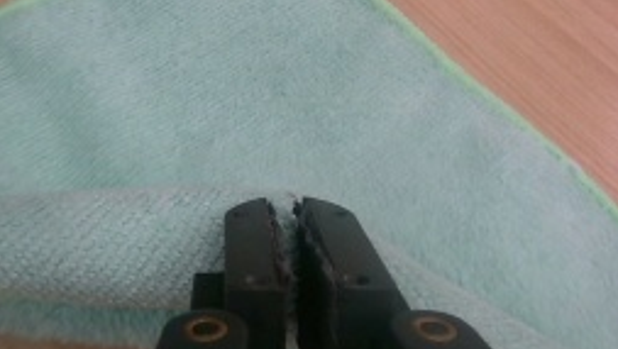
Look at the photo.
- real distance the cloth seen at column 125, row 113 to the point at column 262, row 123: 4.5 centimetres.
